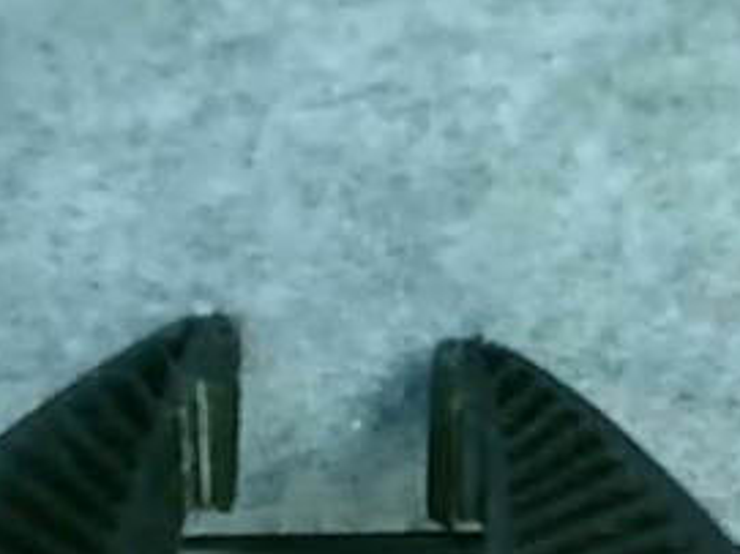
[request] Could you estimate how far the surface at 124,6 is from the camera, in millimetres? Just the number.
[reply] 96
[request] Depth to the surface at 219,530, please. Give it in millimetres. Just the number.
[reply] 135
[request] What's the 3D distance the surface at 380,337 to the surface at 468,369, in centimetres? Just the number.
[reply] 1.0
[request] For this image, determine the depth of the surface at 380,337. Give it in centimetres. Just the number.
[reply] 11.9
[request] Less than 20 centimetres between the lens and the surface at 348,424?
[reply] yep
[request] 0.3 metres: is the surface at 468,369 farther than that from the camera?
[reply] nope
